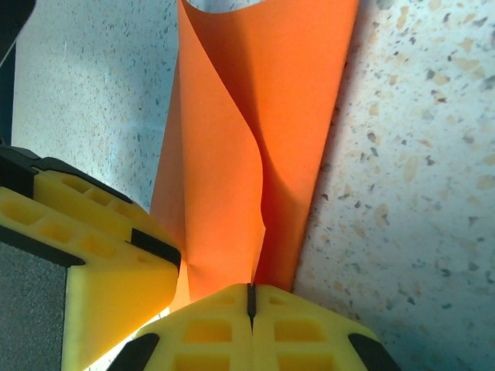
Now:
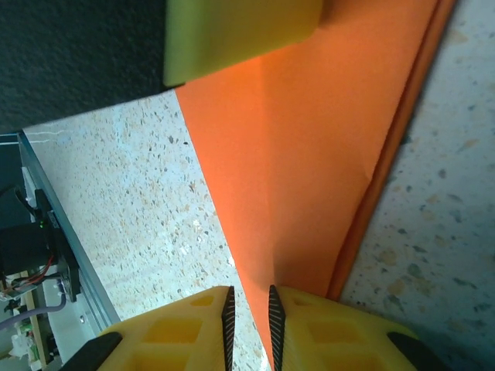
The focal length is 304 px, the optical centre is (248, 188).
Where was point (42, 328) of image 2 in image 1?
out of view
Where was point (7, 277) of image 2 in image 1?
out of view
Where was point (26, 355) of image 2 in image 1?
out of view
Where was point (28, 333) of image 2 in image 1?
out of view
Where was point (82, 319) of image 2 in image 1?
out of view
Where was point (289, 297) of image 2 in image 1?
on the gripper
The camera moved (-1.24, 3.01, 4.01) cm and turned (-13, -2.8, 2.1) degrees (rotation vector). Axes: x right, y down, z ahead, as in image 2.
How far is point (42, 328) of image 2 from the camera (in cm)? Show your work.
Same point in image 1: out of view, so can't triangulate
Depth by eye ~ 220.6 cm
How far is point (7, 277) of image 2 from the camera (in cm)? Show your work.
Same point in image 1: out of view, so can't triangulate
Depth by eye ~ 38.4 cm
